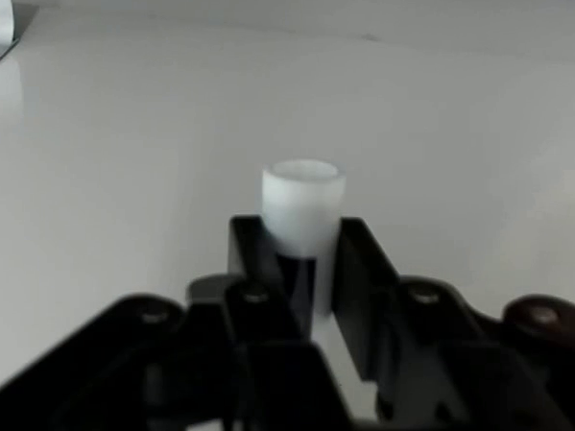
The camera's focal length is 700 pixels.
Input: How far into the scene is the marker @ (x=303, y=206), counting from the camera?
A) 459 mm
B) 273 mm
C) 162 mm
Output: C)
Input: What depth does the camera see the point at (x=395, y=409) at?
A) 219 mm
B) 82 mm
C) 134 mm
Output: C)
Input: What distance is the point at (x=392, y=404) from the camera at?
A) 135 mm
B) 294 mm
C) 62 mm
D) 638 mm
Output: A)
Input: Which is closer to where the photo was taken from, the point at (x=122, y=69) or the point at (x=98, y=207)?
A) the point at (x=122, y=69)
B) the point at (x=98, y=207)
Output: B)
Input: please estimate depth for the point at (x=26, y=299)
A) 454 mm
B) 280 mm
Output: B)
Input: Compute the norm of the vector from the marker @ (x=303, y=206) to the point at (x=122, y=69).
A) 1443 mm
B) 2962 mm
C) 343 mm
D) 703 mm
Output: C)
